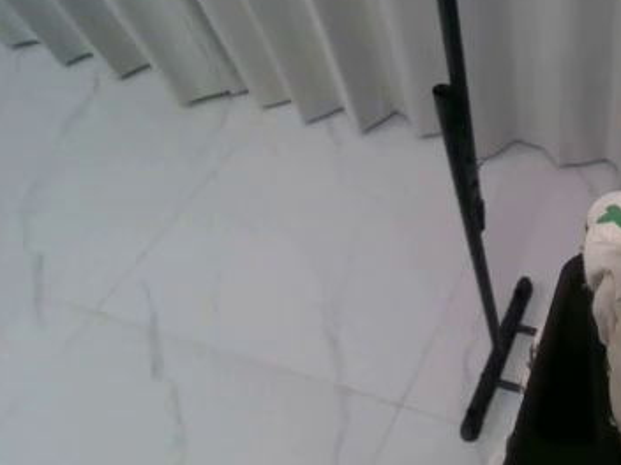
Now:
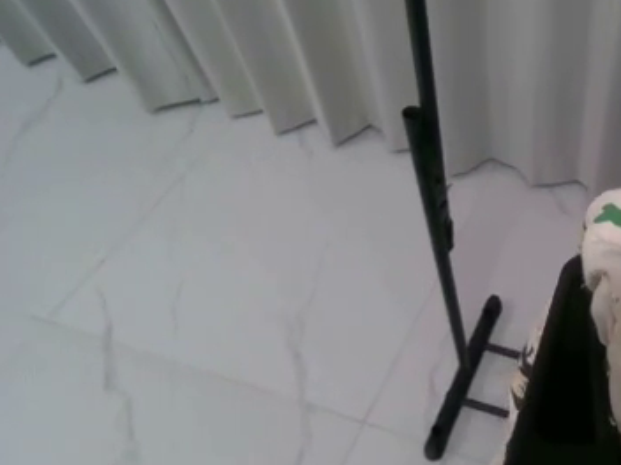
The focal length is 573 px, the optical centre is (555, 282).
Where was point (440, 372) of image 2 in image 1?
[474, 354]
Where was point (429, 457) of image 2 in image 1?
[465, 438]
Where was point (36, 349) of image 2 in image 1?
[87, 339]
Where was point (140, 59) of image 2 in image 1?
[171, 54]
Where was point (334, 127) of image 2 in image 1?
[361, 115]
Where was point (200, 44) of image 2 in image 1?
[228, 37]
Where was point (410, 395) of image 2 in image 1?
[445, 377]
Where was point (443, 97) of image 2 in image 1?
[472, 78]
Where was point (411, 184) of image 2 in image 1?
[439, 168]
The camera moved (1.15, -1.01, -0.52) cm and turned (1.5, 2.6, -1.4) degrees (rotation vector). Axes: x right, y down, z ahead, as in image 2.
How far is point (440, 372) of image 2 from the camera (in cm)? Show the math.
In image 1: (474, 354)
Lens distortion: small
With the camera's turn undone = (474, 354) rotated by (-1.5, -2.6, 1.4) degrees = (445, 368)
Shift in x = 445 − 440 = 5 px, too small to triangulate
Depth ≈ 129.3 cm
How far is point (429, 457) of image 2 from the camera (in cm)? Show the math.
In image 1: (465, 438)
Lens distortion: small
With the camera's turn undone = (465, 438) rotated by (-1.5, -2.6, 1.4) degrees = (433, 453)
Shift in x = 433 − 429 = 4 px, too small to triangulate
Depth ≈ 117.3 cm
